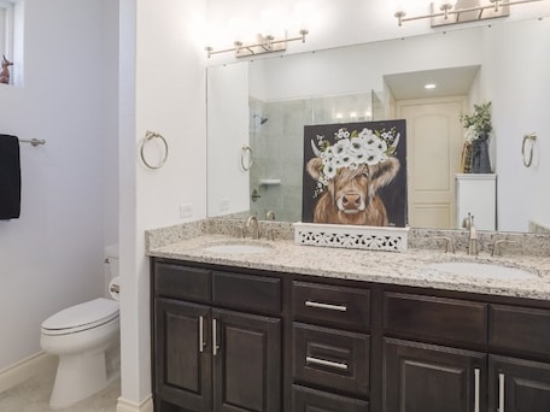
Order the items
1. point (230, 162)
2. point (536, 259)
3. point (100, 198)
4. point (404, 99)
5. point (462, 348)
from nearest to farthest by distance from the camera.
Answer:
point (462, 348), point (536, 259), point (404, 99), point (230, 162), point (100, 198)

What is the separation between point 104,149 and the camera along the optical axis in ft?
9.05

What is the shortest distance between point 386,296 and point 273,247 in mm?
775

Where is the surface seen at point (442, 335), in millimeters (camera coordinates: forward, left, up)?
(1274, -618, -476)

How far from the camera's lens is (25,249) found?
225cm

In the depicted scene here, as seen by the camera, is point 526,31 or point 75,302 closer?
point 526,31

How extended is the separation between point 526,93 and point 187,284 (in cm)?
194

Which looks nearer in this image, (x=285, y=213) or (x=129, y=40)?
(x=129, y=40)

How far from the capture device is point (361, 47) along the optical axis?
1.95 meters

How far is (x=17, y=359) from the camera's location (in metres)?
2.22

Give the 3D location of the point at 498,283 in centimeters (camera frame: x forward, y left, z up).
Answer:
(121, -79, -27)

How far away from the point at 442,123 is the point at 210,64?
154 cm

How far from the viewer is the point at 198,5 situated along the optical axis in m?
2.24

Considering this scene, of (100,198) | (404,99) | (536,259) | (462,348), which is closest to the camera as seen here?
(462,348)

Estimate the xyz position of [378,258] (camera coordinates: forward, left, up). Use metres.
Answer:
(1.64, -0.50, -0.25)

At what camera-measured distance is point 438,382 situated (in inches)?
50.4

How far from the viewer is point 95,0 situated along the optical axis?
8.67 ft

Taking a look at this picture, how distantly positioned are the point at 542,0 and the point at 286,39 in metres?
1.33

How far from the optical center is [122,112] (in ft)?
5.92

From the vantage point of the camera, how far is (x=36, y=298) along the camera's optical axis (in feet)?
7.64

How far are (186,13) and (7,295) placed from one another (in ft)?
6.84

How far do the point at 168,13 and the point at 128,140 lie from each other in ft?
2.71

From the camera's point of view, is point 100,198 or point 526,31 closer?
point 526,31
